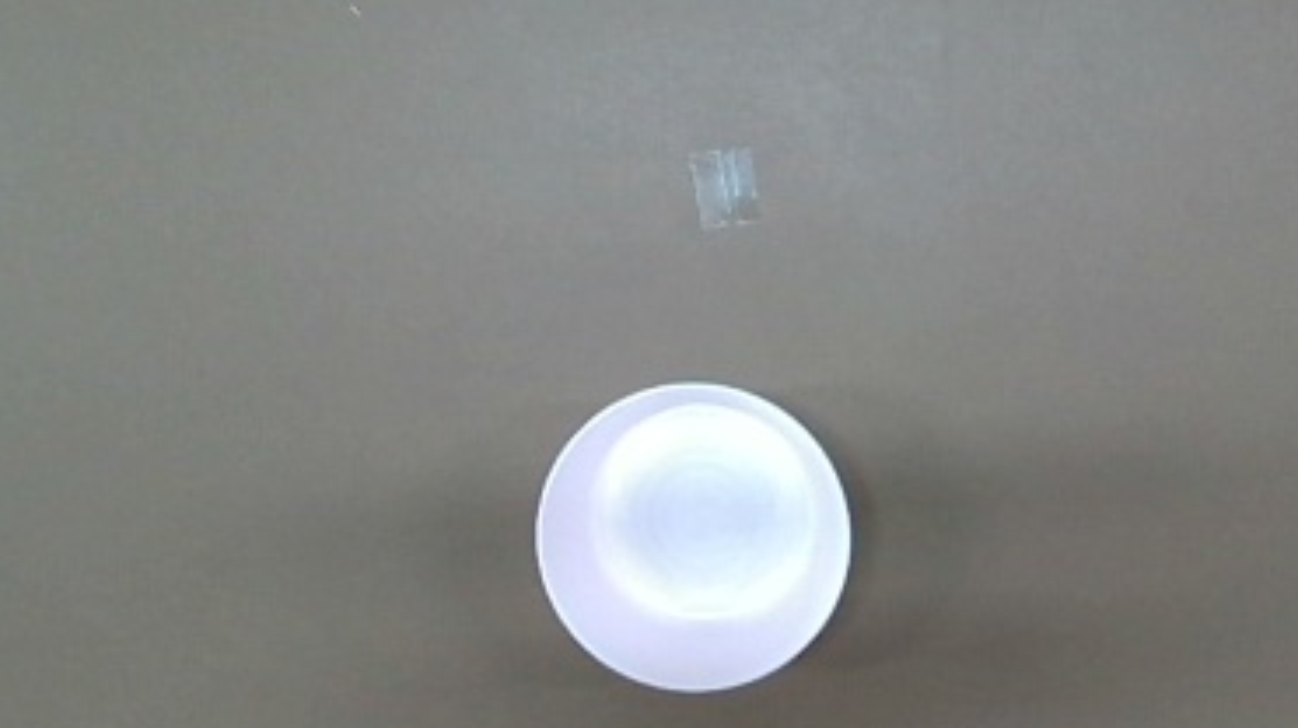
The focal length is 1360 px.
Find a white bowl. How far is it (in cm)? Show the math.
Position in the image: (694, 537)
Edges: (537, 537), (848, 537)
Size in the image = 848 - 537 = 311 px
Real size ≈ 12.2 cm
Distance = focal length × real size / size in the image = 1360 × 12.2 / 311 = 53.4 cm
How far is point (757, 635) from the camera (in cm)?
54.5
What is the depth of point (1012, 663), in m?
0.56
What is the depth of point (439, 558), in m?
0.56
